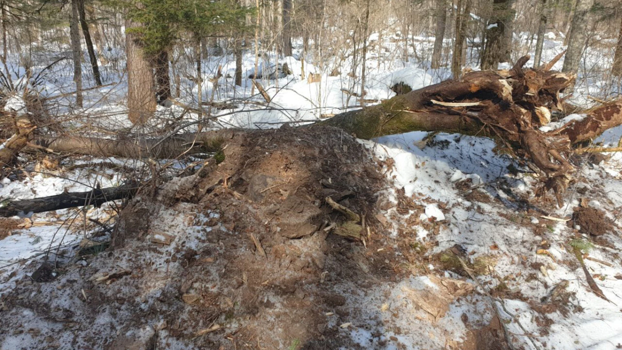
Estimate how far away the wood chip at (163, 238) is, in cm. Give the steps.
Edges: (150, 236), (173, 240)
True size ≈ 18.8 cm
Size in pixels = √((173 − 150)² + (240 − 236)²) = 23 px
Focal length ≈ 330 px
Depth = focal length × true size ÷ size in pixels = 330 × 18.8 ÷ 23 = 269.7 cm
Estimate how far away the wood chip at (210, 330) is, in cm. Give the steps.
Edges: (195, 334), (221, 325)
True size ≈ 17.9 cm
Size in pixels = √((221 − 195)² + (334 − 325)²) = 28 px
Depth = focal length × true size ÷ size in pixels = 330 × 17.9 ÷ 28 = 211.0 cm
